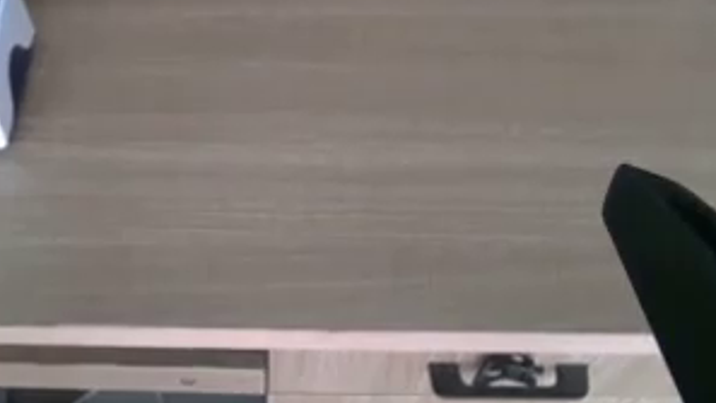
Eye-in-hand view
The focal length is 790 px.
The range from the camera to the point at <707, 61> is 599 millimeters.
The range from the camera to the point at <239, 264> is 456 millimeters.
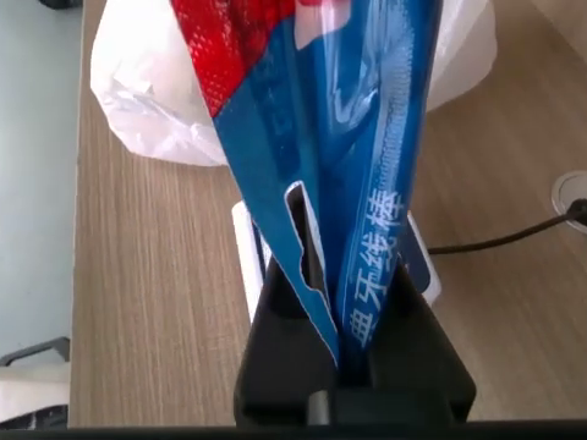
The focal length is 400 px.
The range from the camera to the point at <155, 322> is 252 millimeters.
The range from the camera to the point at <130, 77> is 293 millimeters.
